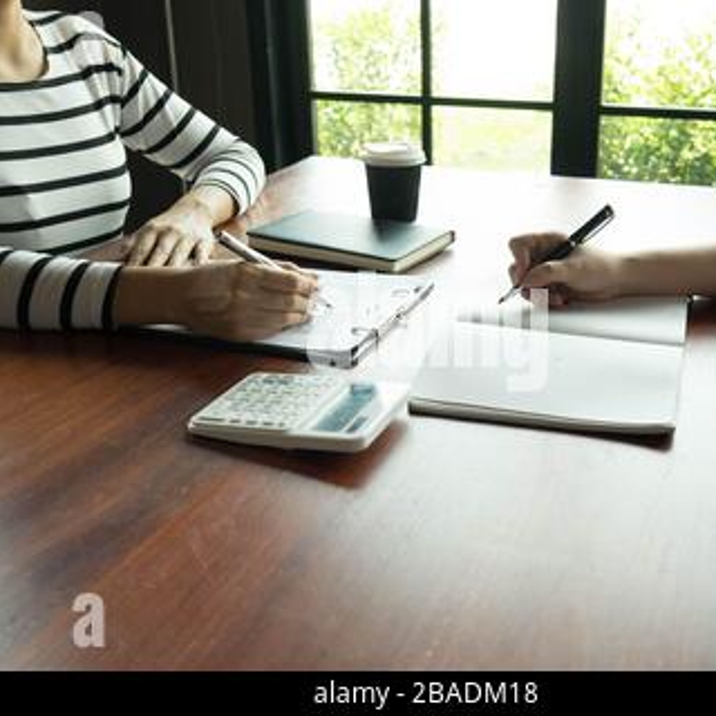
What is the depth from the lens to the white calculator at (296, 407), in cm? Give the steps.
Edges: (206, 404), (396, 418)
Actual span across the line of sight ~ 15.3 cm
Span in the image = sqrt((396 - 206)**2 + (418 - 404)**2) = 191 px
Focal length ~ 930 px
Distance = focal length * actual span / span in the image = 930 * 15.3 / 191 = 74.5 cm
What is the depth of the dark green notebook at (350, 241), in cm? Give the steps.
Edges: (250, 228), (441, 253)
Actual span across the line of sight ~ 24.8 cm
Span in the image = sqrt((441 - 250)**2 + (253 - 228)**2) = 193 px
Distance = focal length * actual span / span in the image = 930 * 24.8 / 193 = 119.5 cm
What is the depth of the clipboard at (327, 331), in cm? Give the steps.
Edges: (144, 329), (432, 284)
Actual span across the line of sight ~ 30.1 cm
Span in the image = sqrt((432 - 144)**2 + (329 - 284)**2) = 291 px
Distance = focal length * actual span / span in the image = 930 * 30.1 / 291 = 96.2 cm
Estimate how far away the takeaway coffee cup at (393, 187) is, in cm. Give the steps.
Edges: (393, 141), (393, 222)
Actual span across the line of sight ~ 11.2 cm
Span in the image = 222 - 141 = 81 px
Distance = focal length * actual span / span in the image = 930 * 11.2 / 81 = 128.6 cm
